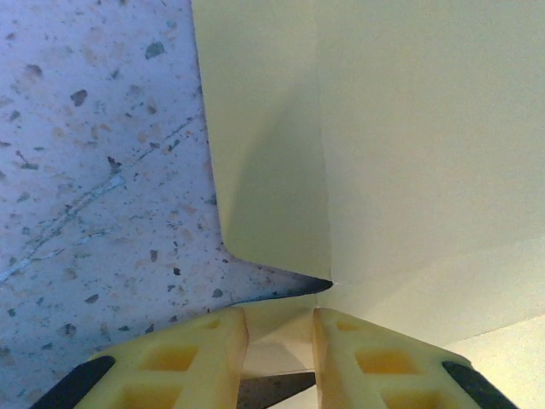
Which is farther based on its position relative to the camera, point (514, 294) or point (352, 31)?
point (514, 294)

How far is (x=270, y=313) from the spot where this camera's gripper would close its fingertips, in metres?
0.005

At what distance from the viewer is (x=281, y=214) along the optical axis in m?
0.09

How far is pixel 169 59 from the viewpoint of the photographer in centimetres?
7.4

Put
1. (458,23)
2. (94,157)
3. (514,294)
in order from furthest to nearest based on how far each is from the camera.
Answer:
1. (514,294)
2. (458,23)
3. (94,157)

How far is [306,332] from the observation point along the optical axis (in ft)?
0.31

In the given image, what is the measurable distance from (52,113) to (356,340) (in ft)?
0.26

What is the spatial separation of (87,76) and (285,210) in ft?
0.18

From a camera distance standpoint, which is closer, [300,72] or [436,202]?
[300,72]

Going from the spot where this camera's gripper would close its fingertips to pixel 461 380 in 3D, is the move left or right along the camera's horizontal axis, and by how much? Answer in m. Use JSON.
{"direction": "right", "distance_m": 0.031}

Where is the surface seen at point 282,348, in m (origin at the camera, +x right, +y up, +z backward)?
(0.003, -0.041, -0.094)

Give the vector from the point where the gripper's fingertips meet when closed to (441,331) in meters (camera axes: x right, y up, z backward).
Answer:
(0.056, -0.009, -0.019)

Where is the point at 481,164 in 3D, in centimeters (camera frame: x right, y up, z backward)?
(6.7, 1.3, -10.6)

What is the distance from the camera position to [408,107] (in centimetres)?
9.3

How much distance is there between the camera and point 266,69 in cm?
7.9

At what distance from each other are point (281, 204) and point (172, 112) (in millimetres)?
35

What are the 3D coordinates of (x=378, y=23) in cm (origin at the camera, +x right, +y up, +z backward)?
(2.8, 4.7, -8.6)

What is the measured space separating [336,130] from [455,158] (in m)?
0.04

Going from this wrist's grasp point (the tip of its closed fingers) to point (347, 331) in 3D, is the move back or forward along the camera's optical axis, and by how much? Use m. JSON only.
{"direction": "back", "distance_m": 0.019}

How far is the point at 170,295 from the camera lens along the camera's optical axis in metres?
0.09

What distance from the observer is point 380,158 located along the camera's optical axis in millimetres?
94

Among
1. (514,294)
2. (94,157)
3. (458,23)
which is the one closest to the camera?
(94,157)

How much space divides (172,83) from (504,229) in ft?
0.38

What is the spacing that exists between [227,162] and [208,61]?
2.3cm

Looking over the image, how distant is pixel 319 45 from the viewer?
3.22 inches

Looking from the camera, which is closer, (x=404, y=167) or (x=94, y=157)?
(x=94, y=157)

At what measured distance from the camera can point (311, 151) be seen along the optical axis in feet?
0.28
